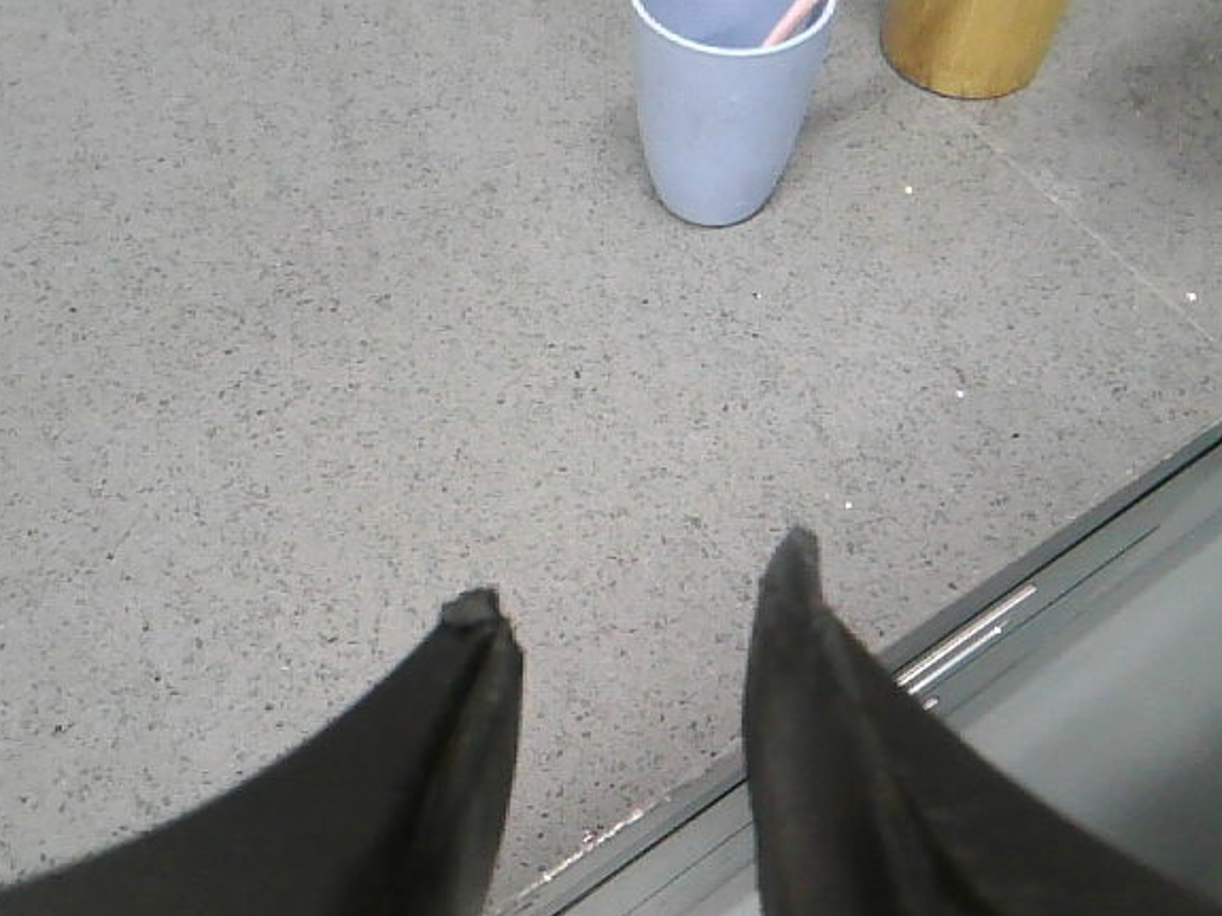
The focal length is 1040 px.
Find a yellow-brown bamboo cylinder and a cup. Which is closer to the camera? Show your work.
Yellow-brown bamboo cylinder: pixel (970, 30), depth ≈ 48.4 cm
Cup: pixel (723, 98), depth ≈ 39.0 cm
Depths: 39.0 < 48.4
Closer to the camera: cup
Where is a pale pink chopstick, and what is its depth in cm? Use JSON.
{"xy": [789, 20], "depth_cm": 39.0}
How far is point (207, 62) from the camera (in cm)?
52.1
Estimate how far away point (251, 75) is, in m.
0.517
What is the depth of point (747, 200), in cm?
45.4
